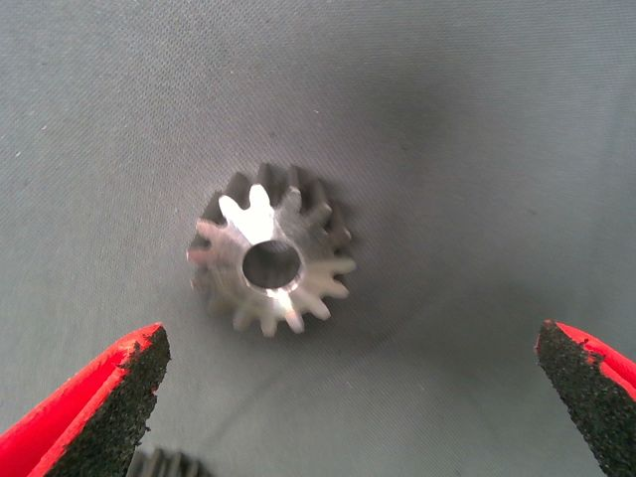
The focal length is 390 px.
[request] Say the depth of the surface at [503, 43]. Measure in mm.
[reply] About 105 mm.
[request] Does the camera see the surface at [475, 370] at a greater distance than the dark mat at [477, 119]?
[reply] Yes.
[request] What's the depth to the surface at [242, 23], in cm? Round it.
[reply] About 10 cm.
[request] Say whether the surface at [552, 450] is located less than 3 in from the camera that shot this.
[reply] No.
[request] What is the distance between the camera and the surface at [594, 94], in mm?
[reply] About 113 mm.
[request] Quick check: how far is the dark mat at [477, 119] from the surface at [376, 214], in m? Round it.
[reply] About 0.04 m.
